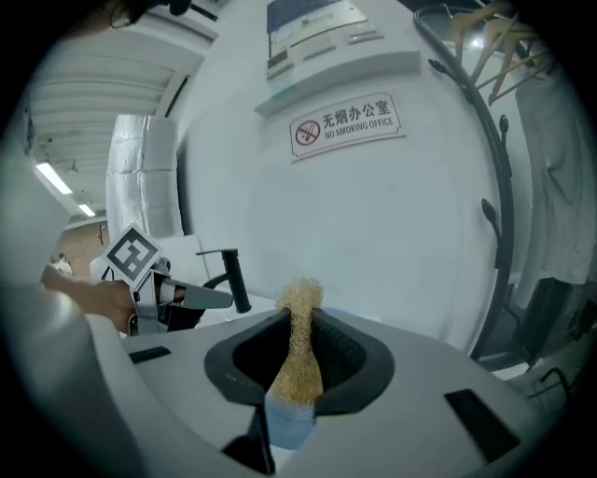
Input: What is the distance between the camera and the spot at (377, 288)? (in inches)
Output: Approximately 10.8 in
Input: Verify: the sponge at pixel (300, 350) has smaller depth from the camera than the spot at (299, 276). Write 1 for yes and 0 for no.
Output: 1
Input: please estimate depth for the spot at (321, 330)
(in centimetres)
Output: Approximately 8.5 cm
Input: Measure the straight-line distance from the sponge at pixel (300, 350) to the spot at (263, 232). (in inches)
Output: Approximately 13.6 in
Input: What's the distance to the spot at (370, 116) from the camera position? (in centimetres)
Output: Approximately 21.8 cm
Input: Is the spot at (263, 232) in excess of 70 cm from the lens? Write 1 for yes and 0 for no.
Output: 0
